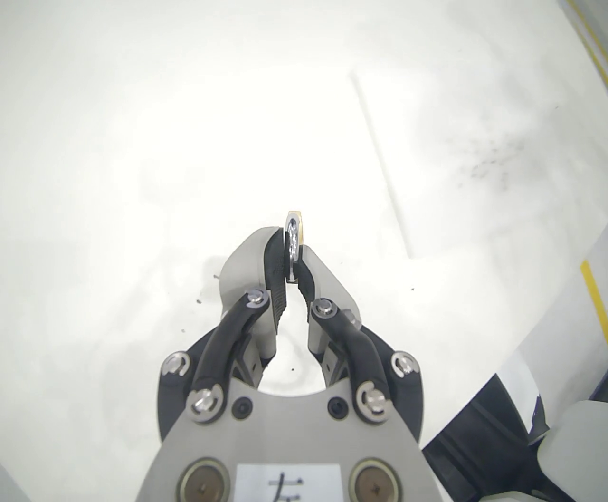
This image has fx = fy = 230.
Question: Depth comparison between the point at x=515, y=265 and the point at x=517, y=457: which is farther? Answer in JSON.
Answer: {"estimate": "point at x=517, y=457"}

Question: Am I right that the point at x=480, y=231 is closer to the camera than the point at x=128, y=444, or not? Answer in JSON.
Answer: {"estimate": false}

Question: From where this photo was taken, how far away is the point at x=249, y=57? Report lengths in metres. A rough figure will do. Answer in JSON.
Answer: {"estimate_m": 0.20}

Question: Please compare the point at x=74, y=454 and the point at x=503, y=35 and say which is nearer to the camera. Answer in JSON.
Answer: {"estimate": "point at x=74, y=454"}

Question: Between the point at x=515, y=265 and the point at x=480, y=231, what's the distance? Report lengths in metres. A rough figure will do. Answer in JSON.
Answer: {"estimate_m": 0.07}

Question: Tell me how far it is between the point at x=249, y=57 and the point at x=74, y=454. Report lengths in metres. A rough figure will do. Answer in JSON.
Answer: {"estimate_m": 0.37}

